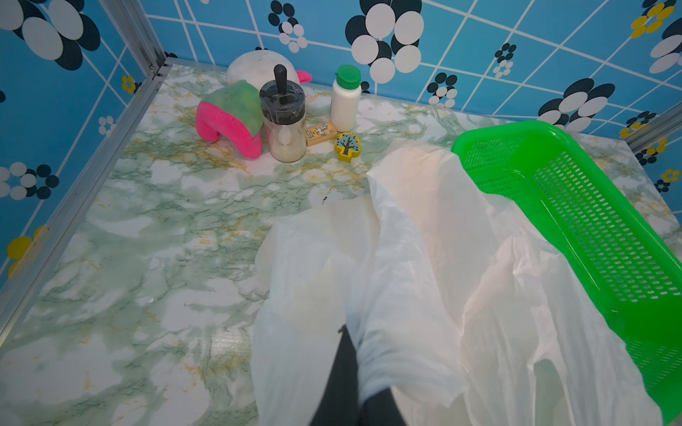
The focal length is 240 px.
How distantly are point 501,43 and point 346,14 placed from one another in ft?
1.034

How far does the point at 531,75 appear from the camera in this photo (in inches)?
21.02

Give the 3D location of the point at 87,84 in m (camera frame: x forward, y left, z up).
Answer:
(0.385, 0.429, 0.175)

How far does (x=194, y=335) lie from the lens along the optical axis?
11.24 inches

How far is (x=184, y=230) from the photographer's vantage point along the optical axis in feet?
1.110

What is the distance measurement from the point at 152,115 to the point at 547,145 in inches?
28.34

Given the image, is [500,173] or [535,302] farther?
[500,173]

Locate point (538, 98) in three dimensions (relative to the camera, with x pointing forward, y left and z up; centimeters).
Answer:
(58.3, -45.5, 23.2)

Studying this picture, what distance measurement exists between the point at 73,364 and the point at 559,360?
1.502ft

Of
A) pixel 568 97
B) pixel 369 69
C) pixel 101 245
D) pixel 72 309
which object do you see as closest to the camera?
pixel 72 309

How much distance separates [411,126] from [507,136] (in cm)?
18.0

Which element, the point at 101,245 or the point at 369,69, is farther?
the point at 369,69

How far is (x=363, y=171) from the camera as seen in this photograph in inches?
17.40

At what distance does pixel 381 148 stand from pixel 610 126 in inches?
26.43

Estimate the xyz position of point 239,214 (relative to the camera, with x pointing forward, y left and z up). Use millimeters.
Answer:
(362, 172, -20)

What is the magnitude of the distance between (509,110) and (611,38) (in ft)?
0.657

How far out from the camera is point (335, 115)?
443 mm

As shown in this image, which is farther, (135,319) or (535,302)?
(135,319)

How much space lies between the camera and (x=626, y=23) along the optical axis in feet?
1.462

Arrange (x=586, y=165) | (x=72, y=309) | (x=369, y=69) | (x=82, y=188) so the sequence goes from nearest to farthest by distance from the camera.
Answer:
(x=72, y=309) → (x=82, y=188) → (x=586, y=165) → (x=369, y=69)

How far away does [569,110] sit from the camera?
609mm

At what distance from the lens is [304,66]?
1.719ft

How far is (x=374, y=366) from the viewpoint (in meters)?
0.074
